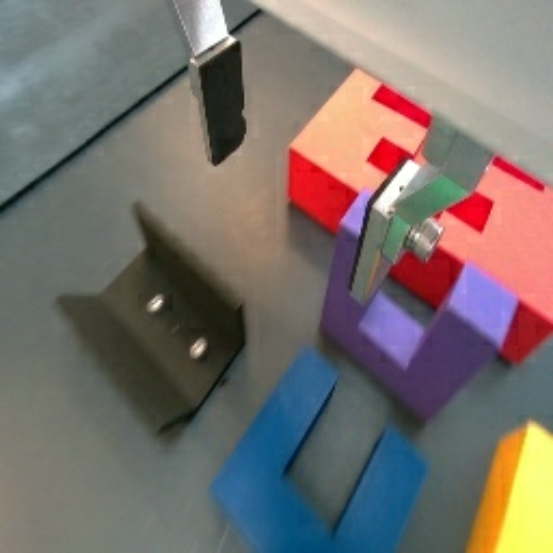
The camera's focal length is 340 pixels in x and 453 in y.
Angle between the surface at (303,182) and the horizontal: 89 deg
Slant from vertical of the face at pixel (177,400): 37 deg
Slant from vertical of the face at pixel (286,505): 89 deg
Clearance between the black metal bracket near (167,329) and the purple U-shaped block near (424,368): 6.3 centimeters
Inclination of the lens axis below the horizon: 55 deg
